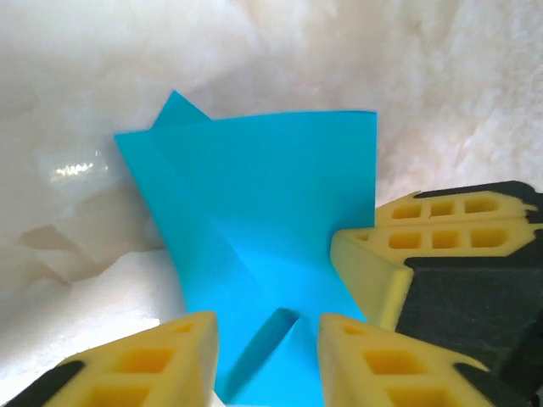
**Question:** From the camera's point of view, which is nearer: point (320, 19) or point (13, 118)?
Options: point (13, 118) | point (320, 19)
**Answer:** point (13, 118)

**Question:** From the camera's point of view, which is nearer: point (237, 38) or point (75, 292)?
Options: point (75, 292) | point (237, 38)
**Answer:** point (75, 292)

**Question:** From the camera's point of view, which is nearer: point (254, 395) or point (498, 322)?
Options: point (498, 322) | point (254, 395)
**Answer:** point (498, 322)

**Question:** i need the depth for point (277, 99)
Options: 0.291 m | 0.147 m
**Answer:** 0.147 m

**Question:** Could you tell me how far apart point (237, 38) and point (75, 292) really are?
Options: 0.066 m | 0.109 m | 0.040 m
**Answer:** 0.109 m

**Question:** I'm wondering how far point (13, 118) is from point (254, 395).
Options: 0.049 m | 0.083 m | 0.242 m | 0.142 m
**Answer:** 0.142 m

